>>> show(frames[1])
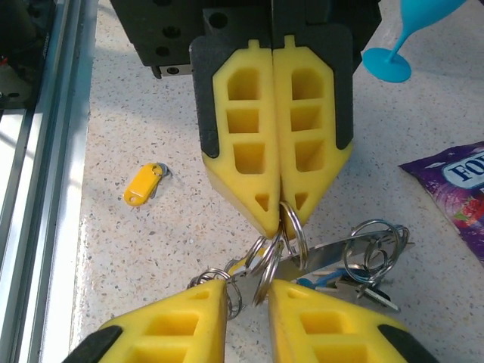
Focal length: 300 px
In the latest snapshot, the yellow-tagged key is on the left.
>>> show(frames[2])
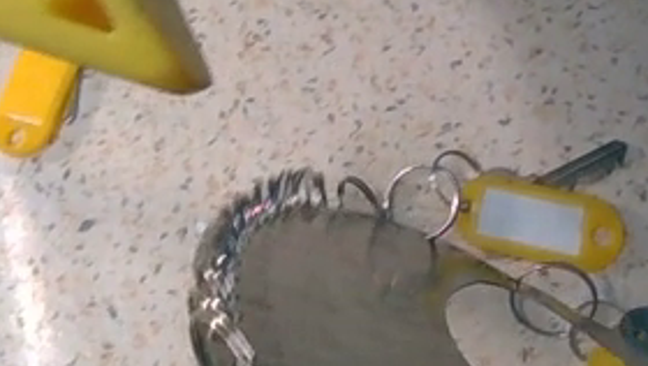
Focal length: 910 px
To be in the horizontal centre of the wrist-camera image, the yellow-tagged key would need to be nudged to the left.
